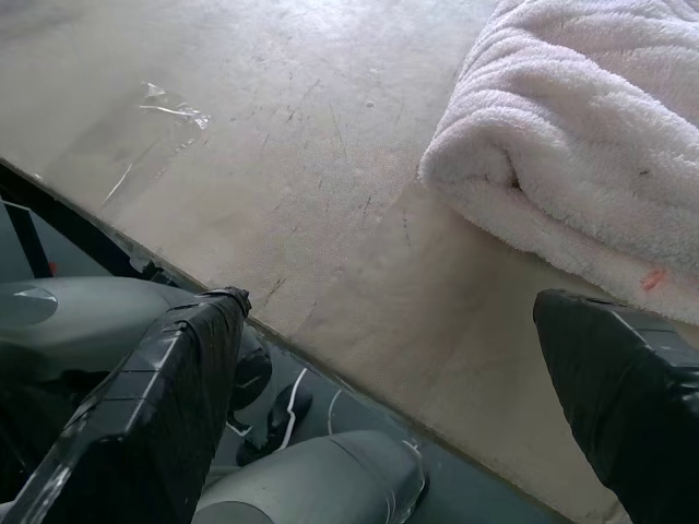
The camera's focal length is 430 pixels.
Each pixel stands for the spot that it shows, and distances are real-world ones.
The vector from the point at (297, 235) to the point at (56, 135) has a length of 15.0 cm.
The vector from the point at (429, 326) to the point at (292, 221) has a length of 7.0 cm.
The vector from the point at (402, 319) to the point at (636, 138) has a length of 8.2 cm.
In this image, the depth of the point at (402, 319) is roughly 14.6 cm.
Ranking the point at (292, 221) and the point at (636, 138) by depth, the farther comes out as the point at (292, 221).
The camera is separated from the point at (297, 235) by 17.2 cm.
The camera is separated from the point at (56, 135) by 22.5 cm.
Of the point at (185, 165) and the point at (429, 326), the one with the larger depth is the point at (185, 165).
